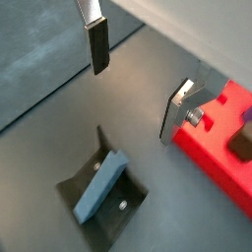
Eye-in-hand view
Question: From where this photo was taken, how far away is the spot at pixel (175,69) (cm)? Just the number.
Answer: 43.4

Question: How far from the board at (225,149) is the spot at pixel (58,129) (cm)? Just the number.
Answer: 34.8

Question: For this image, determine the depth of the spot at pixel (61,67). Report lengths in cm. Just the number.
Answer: 38.3

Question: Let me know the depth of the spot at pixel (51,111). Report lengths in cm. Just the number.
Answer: 36.5

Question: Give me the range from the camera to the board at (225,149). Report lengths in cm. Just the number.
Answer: 29.2

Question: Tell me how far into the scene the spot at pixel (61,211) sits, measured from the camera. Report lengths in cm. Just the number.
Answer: 28.5

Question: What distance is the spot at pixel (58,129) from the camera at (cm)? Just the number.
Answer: 34.8

